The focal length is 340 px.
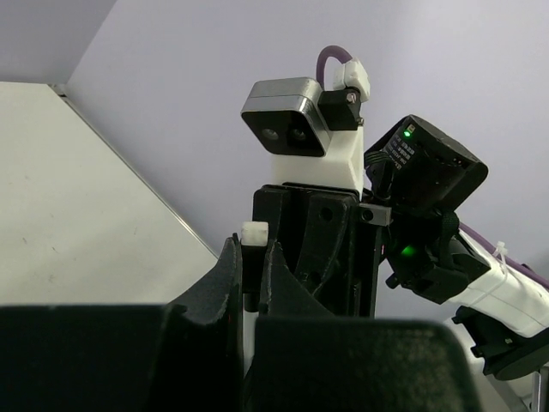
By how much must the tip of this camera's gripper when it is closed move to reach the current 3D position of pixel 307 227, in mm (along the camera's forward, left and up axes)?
(25, -24, 8)

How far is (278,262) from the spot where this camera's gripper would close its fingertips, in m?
0.036

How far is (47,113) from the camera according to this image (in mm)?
634

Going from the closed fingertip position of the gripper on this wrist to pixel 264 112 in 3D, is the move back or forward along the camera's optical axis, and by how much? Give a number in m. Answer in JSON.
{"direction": "forward", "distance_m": 0.026}

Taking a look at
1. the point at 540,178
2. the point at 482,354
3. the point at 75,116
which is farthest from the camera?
the point at 75,116

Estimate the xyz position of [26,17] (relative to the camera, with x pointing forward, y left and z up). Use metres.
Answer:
(0.555, 0.412, 0.318)

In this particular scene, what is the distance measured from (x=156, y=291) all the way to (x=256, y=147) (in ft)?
1.129

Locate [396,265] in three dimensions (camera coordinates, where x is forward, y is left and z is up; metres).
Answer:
(0.276, -0.102, -0.047)

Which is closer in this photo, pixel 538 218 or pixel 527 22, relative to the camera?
pixel 527 22

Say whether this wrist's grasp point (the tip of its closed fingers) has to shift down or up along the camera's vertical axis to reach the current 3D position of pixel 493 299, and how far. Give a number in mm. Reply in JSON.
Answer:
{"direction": "down", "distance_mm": 76}

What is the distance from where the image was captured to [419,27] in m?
0.583

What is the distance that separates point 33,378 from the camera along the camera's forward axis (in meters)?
0.030

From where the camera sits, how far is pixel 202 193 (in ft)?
2.495

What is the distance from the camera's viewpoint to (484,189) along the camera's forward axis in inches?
25.22

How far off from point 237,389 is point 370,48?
2.151 ft

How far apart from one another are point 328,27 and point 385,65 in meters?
0.127

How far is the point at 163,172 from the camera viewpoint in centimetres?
76.4

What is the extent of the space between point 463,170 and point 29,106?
0.716 m

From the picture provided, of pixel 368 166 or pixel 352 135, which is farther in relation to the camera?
pixel 368 166

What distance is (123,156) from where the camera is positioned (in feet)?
2.528

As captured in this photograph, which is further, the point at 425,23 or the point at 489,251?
the point at 425,23

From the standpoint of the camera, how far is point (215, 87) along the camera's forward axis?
0.686m

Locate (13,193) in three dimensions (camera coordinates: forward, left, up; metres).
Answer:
(0.474, 0.371, 0.021)

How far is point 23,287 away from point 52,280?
36mm

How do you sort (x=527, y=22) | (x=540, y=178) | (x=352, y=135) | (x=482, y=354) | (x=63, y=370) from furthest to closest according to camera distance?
(x=540, y=178)
(x=527, y=22)
(x=482, y=354)
(x=352, y=135)
(x=63, y=370)

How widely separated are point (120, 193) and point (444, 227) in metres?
0.577

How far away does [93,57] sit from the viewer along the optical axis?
2.359 feet
